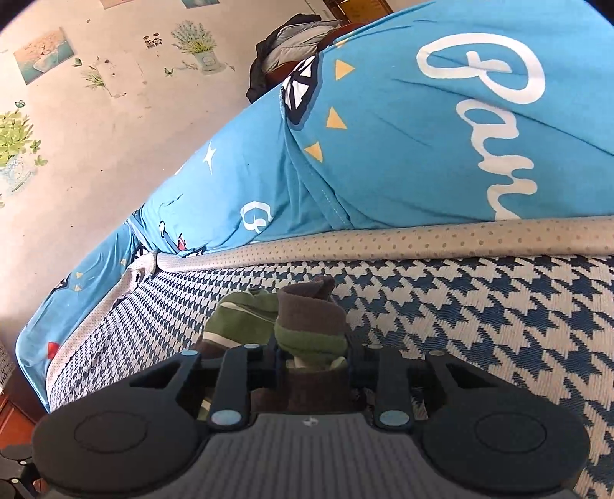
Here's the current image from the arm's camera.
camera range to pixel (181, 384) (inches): 3
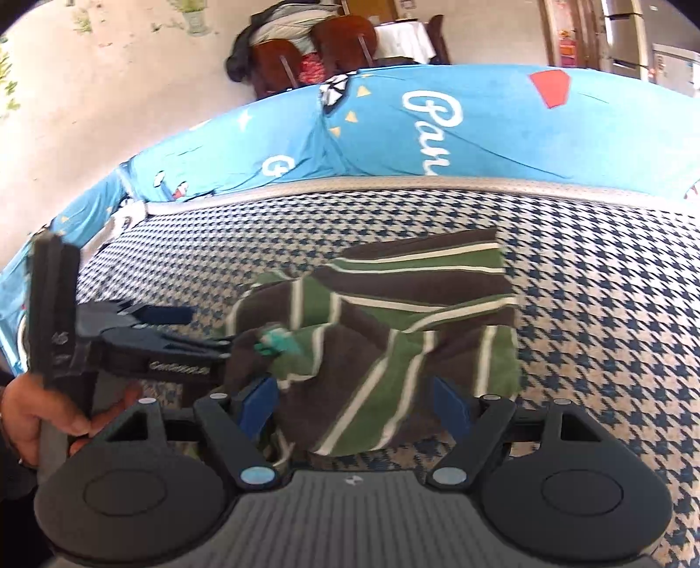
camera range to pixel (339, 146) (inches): 19
